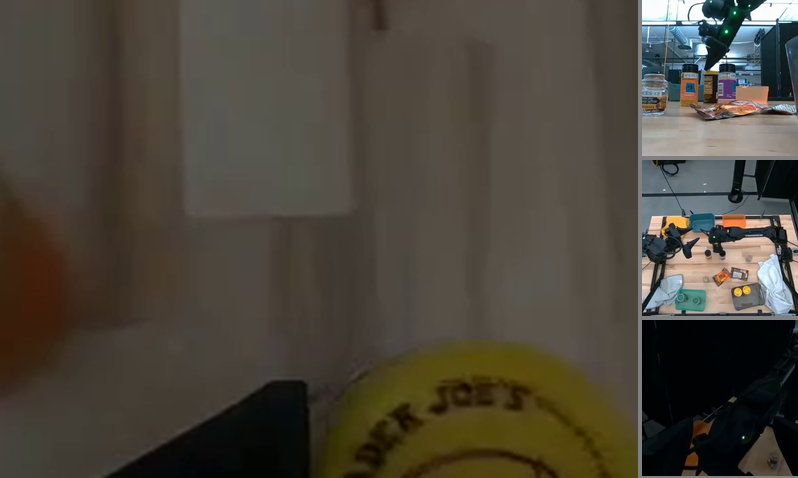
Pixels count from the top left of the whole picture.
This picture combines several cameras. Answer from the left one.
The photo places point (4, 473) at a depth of 21 centimeters.
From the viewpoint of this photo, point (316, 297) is 22 centimeters away.
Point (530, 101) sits 24 centimeters from the camera.
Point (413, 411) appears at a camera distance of 11 centimeters.
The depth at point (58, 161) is 22 centimeters.
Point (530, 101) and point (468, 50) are 2 centimeters apart.
